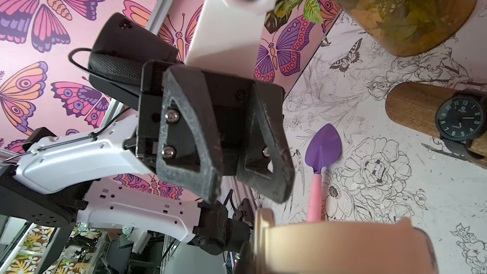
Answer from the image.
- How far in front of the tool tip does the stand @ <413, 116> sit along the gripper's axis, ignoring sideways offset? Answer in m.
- Estimated 0.178 metres.
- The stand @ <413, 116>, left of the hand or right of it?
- right
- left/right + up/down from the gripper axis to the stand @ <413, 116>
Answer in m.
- Shift 0.170 metres to the right and 0.021 metres down.
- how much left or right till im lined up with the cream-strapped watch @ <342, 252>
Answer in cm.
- 2.4 centimetres to the right or so.
